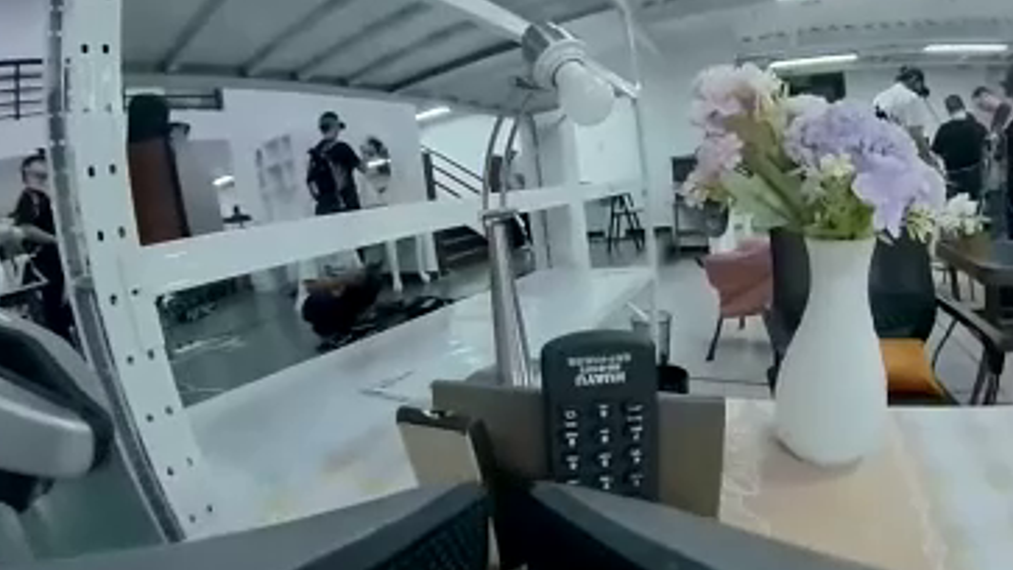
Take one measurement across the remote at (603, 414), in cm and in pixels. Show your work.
Physical span ≈ 5.0 cm
Edge pixels: (542, 414), (657, 414)
Span in pixels = 657 - 542 = 115 px
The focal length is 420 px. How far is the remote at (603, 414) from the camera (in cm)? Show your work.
Distance = focal length · physical span / span in pixels = 420 · 5.0 / 115 = 18.3 cm
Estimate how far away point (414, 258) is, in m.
4.172
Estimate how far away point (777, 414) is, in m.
0.351
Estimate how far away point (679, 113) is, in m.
4.872
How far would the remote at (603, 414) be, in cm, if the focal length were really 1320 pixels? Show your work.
Distance = focal length · physical span / span in pixels = 1320 · 5.0 / 115 = 57.4 cm
